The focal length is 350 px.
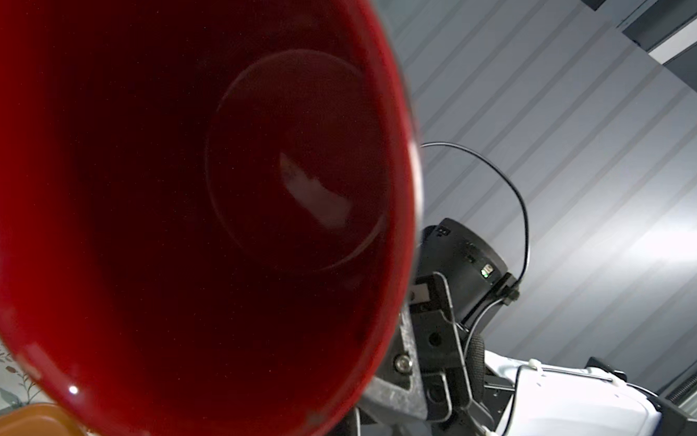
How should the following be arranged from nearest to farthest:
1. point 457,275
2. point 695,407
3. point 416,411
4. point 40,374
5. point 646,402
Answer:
point 40,374 < point 416,411 < point 457,275 < point 646,402 < point 695,407

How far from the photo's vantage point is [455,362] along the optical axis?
181 mm

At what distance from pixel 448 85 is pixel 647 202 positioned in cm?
39.9

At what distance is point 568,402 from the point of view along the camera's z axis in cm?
32.8

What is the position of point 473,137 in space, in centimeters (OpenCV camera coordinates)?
(23.4, -14.1, 73.9)

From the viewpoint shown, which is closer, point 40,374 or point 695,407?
point 40,374

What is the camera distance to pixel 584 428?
340 millimetres

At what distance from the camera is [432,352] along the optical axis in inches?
7.19

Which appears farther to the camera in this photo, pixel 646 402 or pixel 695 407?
pixel 695 407

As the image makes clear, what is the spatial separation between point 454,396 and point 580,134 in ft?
2.275

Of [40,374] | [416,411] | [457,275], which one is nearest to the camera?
[40,374]

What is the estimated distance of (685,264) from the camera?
2.312ft

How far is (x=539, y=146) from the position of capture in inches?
28.84

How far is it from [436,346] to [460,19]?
2.410 feet

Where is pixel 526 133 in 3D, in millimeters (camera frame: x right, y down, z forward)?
(325, -145, 736)

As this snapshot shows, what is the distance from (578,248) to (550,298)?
9.9 centimetres

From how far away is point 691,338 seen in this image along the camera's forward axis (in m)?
0.693

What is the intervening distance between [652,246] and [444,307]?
70.0 centimetres

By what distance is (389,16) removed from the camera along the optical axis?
2.523 feet

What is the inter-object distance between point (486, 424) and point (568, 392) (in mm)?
111

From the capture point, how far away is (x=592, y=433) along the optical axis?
13.59 inches

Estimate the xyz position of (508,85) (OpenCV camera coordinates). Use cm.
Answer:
(29.5, -23.1, 74.6)
